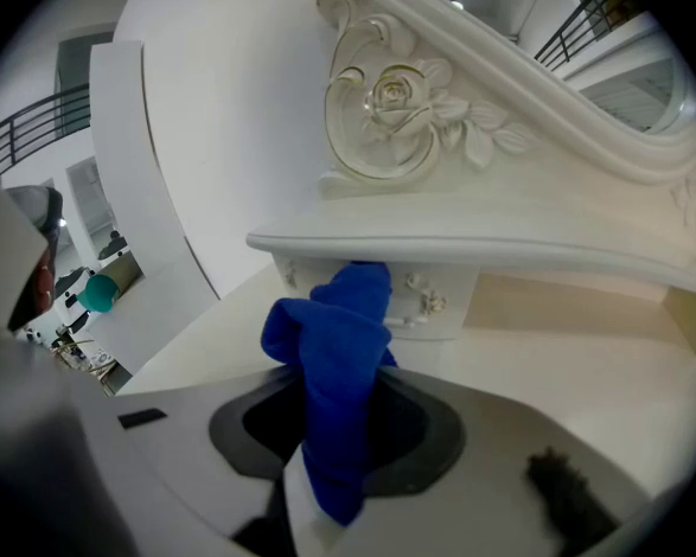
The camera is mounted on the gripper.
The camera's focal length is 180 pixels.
<question>Who's closer to the camera, point column 246, row 315 or the cloth at column 339, row 338?</question>
<answer>the cloth at column 339, row 338</answer>
<question>How far is point column 350, row 243 from me, looking through this camera, in millimeters?</question>
<answer>88 mm</answer>
<question>In the actual world, the cloth at column 339, row 338 is how far from point column 176, row 275, in millimeters?</question>
<answer>945 mm</answer>
